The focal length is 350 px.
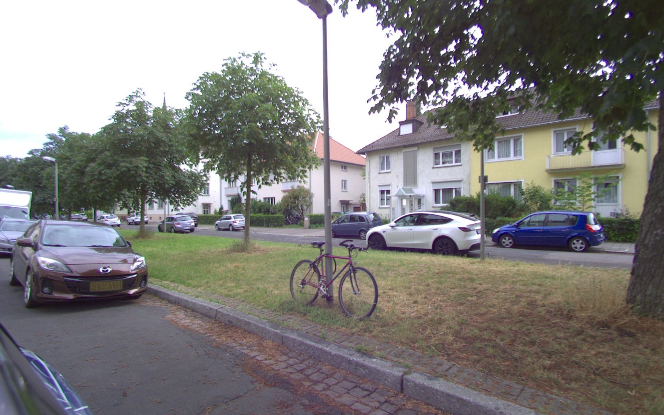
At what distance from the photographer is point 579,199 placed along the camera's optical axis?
20359mm

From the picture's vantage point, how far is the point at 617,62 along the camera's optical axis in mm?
2933

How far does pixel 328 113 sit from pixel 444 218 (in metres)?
8.23

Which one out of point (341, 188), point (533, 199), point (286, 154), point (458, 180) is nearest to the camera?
point (286, 154)

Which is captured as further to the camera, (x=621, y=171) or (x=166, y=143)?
(x=621, y=171)

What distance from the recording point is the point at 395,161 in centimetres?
2912

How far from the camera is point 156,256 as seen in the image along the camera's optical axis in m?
9.48

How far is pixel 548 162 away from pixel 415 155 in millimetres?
9398

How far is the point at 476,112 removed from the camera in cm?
758

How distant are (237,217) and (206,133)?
790 inches

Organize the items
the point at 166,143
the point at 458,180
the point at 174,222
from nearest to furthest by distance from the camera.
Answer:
the point at 166,143, the point at 458,180, the point at 174,222

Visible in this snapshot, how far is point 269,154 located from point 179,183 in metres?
9.68

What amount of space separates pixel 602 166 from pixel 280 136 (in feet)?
62.7

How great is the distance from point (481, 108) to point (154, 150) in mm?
16589

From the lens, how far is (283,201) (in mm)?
34344

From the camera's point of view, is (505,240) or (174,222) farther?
(174,222)

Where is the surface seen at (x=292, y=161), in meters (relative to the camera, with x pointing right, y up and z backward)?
(-1.31, 1.66, -13.19)

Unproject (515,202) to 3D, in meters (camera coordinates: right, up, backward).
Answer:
(11.20, 0.21, -20.53)

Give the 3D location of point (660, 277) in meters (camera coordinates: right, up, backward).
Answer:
(5.31, -1.10, -5.50)

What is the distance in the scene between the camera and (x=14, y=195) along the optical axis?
19039mm

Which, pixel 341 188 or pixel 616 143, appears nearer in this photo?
pixel 616 143

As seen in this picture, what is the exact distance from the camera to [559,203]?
1776cm

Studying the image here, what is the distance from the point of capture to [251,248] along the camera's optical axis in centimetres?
1041
